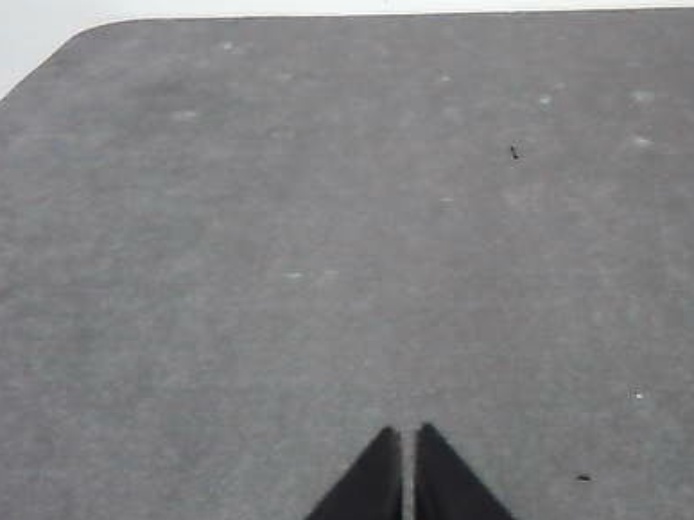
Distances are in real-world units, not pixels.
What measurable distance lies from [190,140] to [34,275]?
15.1 cm

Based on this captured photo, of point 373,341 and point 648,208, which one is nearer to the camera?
point 373,341

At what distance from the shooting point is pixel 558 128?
0.492 m

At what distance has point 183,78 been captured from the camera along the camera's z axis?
60.4 centimetres

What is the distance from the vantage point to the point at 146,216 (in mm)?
430

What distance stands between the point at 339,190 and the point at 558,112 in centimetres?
16.5

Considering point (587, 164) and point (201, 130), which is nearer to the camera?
point (587, 164)

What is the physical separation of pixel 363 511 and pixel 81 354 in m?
0.264

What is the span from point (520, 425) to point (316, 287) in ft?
0.390

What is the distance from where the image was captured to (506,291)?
0.353 meters

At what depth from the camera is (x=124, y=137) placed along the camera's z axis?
0.514 meters

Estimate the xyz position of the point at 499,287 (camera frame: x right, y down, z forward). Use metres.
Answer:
(0.067, 0.012, 0.356)

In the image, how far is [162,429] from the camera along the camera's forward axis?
0.297m

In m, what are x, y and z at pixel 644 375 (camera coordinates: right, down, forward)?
(0.113, 0.044, 0.302)

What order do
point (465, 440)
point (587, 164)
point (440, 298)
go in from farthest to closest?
point (587, 164), point (440, 298), point (465, 440)

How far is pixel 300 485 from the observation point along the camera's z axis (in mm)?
271

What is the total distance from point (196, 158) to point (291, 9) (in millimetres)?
273

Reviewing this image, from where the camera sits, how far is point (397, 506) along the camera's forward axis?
102 mm

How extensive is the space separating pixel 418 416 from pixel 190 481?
0.081m

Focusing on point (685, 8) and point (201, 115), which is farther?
point (685, 8)

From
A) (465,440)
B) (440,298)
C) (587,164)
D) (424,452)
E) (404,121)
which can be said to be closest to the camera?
(424,452)

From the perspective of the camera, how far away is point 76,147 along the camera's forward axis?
0.505m

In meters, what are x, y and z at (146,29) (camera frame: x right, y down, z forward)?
(-0.170, -0.196, 0.709)
